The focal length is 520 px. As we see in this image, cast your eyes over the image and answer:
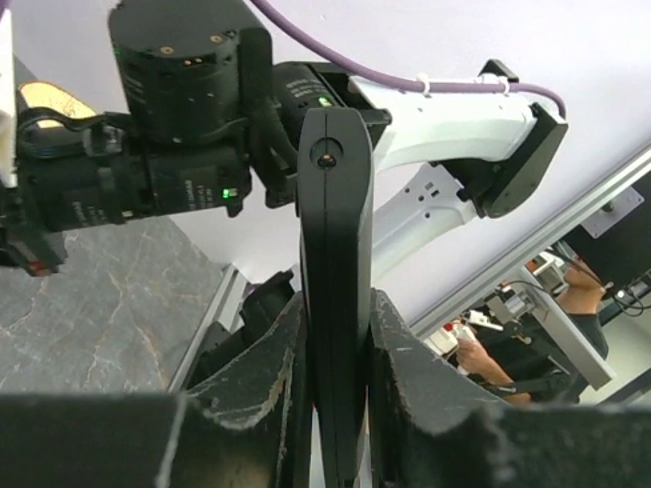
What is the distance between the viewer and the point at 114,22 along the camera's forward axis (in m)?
0.22

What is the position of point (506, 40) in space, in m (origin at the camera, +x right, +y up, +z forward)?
(0.275, 0.310, 0.774)

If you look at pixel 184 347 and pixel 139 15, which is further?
pixel 184 347

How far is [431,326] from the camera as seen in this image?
0.91m

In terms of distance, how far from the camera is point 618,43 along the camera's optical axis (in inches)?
30.48

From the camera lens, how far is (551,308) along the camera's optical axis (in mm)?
1050

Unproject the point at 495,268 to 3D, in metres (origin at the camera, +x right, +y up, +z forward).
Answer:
(0.290, -0.042, 0.881)

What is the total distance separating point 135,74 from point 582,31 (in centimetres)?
76.2

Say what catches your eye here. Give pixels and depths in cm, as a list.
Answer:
- remote control (335, 244): 9.0 cm

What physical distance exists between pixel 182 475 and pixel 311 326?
0.203ft

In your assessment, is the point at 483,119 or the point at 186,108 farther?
the point at 483,119

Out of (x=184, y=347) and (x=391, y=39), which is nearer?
(x=184, y=347)

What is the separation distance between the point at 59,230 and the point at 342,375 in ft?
0.75

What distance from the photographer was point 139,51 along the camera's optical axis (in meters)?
0.22

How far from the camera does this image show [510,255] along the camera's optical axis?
0.88 meters

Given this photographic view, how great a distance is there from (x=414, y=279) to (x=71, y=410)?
88.5 cm

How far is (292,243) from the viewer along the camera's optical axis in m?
0.86

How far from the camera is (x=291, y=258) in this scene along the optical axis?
2.855 feet
